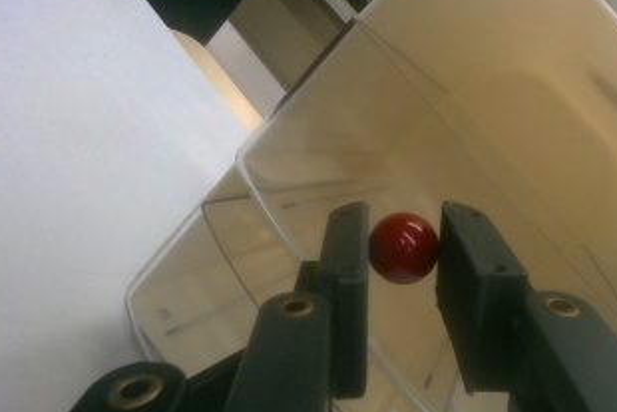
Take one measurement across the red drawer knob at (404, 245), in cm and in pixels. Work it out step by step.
Physical span ≈ 1.4 cm
Edge pixels: (404, 213), (404, 283)
Span in pixels = 283 − 213 = 70 px
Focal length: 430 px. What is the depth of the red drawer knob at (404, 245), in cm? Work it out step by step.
Distance from the camera = focal length × physical span / span in pixels = 430 × 1.4 / 70 = 8.6 cm
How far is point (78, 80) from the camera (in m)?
0.283
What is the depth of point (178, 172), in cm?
29.7
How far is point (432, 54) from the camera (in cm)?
18.2
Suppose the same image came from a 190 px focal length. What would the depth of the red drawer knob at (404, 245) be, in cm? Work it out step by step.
Distance from the camera = focal length × physical span / span in pixels = 190 × 1.4 / 70 = 3.8 cm
